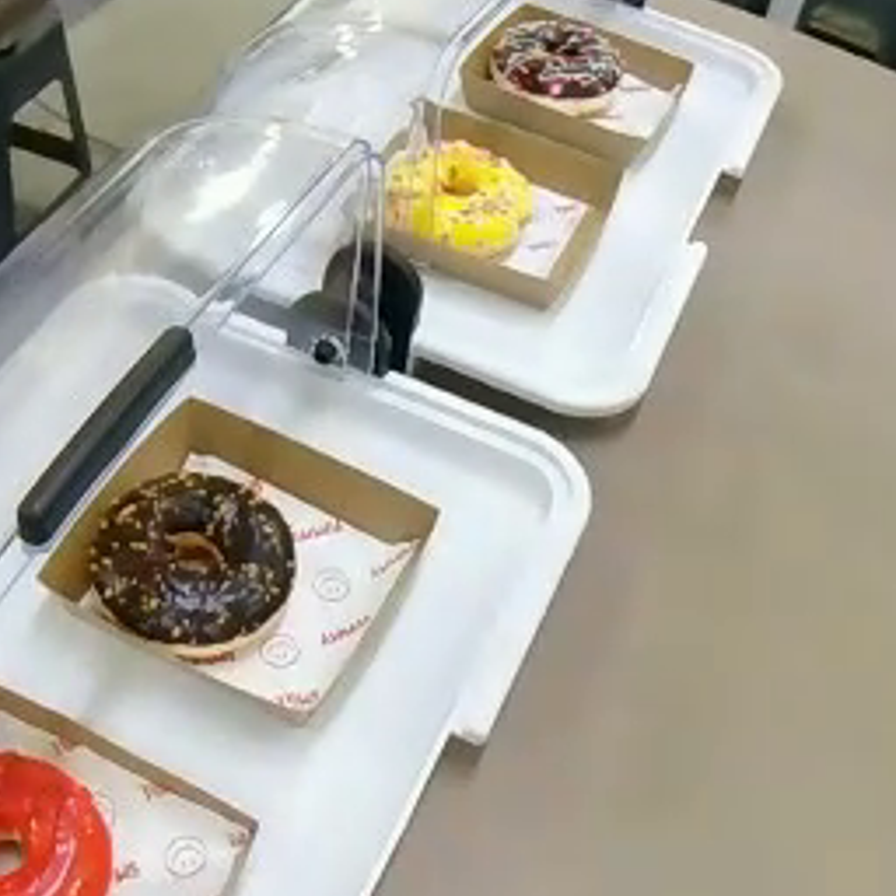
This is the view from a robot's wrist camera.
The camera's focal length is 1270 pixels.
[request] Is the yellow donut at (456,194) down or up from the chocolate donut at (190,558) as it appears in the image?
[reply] up
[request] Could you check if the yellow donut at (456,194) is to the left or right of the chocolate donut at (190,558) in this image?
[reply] right
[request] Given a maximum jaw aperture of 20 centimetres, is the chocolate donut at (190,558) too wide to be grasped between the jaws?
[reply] no
